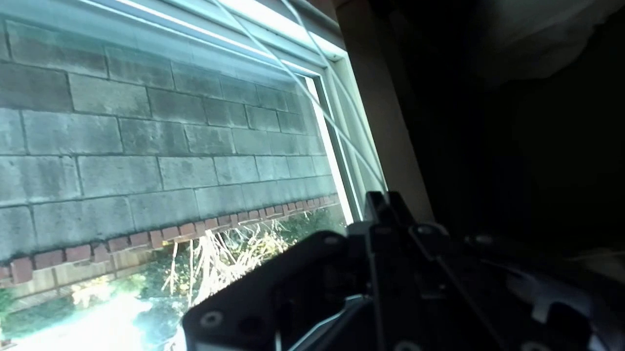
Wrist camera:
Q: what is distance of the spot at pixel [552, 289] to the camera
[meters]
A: About 0.101 m.
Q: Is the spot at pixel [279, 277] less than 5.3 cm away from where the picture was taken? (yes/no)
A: No.
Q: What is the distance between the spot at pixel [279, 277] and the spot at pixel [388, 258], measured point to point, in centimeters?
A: About 3.1 cm.
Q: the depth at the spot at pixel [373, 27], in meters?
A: About 0.392 m.
